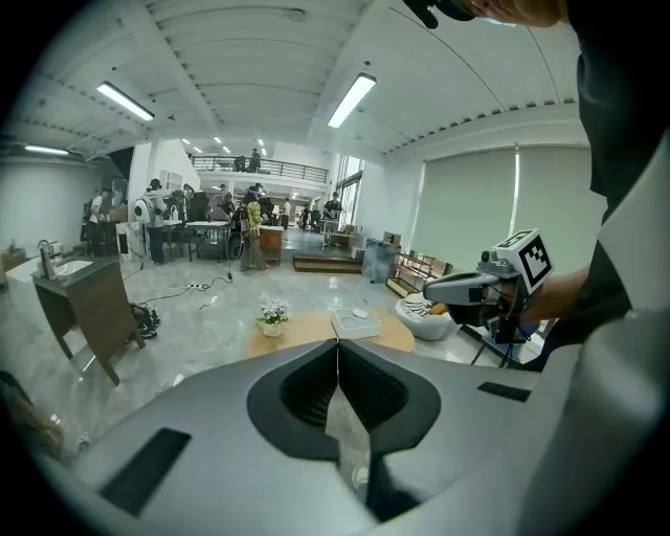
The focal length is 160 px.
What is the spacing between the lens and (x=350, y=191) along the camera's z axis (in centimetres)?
577.8

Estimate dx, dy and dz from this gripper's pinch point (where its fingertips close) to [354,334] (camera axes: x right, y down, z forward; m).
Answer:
(0.097, 0.365, 0.757)

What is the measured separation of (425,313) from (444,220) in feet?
5.427

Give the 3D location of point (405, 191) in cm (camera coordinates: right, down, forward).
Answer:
(149.0, -153.6, 307.4)

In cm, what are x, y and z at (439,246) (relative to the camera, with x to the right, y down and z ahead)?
(179.0, -27.7, 246.7)

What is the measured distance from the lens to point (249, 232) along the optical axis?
2.485m

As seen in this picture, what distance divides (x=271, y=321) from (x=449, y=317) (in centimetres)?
167.6

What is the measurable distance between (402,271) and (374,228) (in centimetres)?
166.1

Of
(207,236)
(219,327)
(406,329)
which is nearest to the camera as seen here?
(406,329)

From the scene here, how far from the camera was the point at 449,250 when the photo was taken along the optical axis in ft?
7.454

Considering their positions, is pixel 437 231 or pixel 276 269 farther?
pixel 276 269

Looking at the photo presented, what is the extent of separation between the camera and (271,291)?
2177 millimetres

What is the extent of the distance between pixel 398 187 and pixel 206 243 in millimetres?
4412

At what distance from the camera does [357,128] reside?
98.94 inches

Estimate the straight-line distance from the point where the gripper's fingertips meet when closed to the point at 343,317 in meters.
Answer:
0.890

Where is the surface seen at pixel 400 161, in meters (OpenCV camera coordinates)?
(1.481, -2.329, 3.148)

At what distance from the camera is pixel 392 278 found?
9.806 feet

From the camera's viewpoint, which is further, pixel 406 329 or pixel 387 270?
pixel 387 270

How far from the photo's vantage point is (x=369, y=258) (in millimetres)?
3267

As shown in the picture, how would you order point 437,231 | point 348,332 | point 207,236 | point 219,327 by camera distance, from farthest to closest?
point 207,236 → point 437,231 → point 219,327 → point 348,332

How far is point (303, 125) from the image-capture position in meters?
2.500

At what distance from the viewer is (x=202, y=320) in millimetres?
1297

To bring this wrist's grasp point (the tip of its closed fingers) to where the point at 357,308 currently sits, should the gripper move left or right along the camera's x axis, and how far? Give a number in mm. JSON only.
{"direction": "right", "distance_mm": 138}

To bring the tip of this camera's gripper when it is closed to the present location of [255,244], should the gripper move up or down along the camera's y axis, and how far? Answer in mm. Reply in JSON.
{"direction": "up", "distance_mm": 378}

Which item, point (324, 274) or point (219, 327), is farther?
point (324, 274)

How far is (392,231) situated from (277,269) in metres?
2.619

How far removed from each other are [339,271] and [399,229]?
62.64 inches
